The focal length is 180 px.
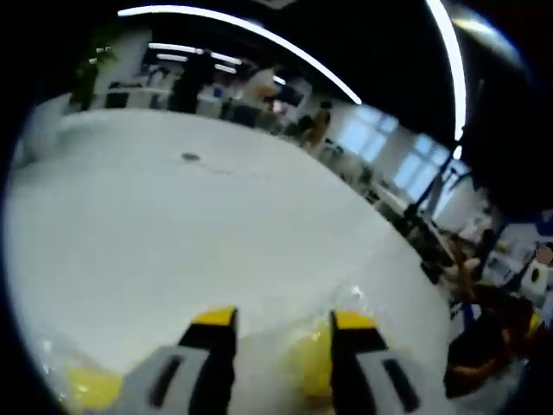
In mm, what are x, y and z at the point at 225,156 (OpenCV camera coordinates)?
(-130, -152, 368)

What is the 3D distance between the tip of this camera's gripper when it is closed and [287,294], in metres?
0.05

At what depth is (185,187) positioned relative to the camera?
222 millimetres

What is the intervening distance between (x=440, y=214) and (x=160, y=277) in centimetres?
428.7

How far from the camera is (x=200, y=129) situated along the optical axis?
44.9 cm

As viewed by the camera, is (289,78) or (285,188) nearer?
(285,188)

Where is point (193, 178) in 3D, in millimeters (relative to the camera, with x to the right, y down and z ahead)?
(-140, -70, 247)

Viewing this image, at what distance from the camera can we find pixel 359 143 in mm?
4065

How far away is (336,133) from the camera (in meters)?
4.49

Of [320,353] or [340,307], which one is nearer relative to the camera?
[320,353]

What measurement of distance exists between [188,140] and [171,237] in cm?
30.9

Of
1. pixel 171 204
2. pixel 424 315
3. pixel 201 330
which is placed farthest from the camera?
pixel 424 315

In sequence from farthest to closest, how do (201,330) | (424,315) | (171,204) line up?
(424,315) > (171,204) > (201,330)

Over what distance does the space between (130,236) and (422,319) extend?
46.9 centimetres

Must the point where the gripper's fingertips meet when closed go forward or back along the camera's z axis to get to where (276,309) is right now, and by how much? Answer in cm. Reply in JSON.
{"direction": "forward", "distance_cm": 3.0}

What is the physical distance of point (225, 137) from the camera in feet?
1.58

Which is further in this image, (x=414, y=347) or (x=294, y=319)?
(x=414, y=347)

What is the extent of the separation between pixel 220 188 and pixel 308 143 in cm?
317.6

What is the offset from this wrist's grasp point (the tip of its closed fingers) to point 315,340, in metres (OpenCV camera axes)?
(0.032, 0.058, 0.019)

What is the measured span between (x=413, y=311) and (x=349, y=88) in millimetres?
5199

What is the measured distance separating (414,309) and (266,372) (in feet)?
1.02

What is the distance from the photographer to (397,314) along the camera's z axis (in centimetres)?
22.5

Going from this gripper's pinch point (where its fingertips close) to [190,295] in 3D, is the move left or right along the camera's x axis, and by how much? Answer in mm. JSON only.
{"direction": "left", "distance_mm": 73}

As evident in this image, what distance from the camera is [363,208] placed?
0.58 meters

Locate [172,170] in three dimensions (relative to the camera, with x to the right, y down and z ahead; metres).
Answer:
(-0.175, -0.084, 0.235)

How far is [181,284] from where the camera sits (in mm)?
128

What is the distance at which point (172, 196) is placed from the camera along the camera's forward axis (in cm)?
19.7
